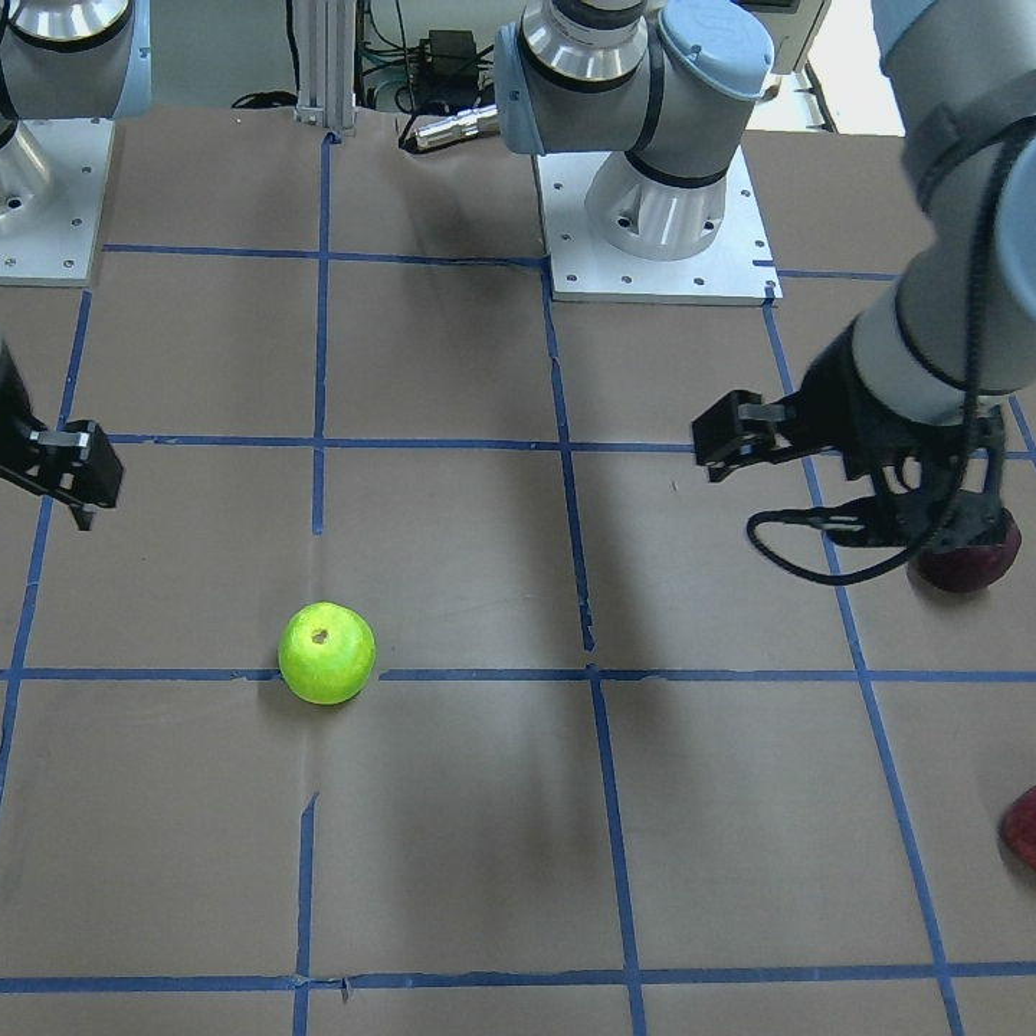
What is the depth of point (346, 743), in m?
0.826
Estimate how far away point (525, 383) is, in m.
1.021
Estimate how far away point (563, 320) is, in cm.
106.7
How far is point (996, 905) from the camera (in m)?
0.787
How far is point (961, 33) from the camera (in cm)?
40.6
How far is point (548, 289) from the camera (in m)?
1.080
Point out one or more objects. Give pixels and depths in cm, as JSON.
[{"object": "green apple", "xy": [327, 652], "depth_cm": 79.1}, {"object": "dark red apple", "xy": [943, 569], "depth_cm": 88.8}, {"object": "aluminium frame post", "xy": [325, 28], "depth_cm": 108.8}]
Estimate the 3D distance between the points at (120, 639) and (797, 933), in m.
0.592
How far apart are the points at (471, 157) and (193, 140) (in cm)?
32.4
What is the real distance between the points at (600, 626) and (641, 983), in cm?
28.9
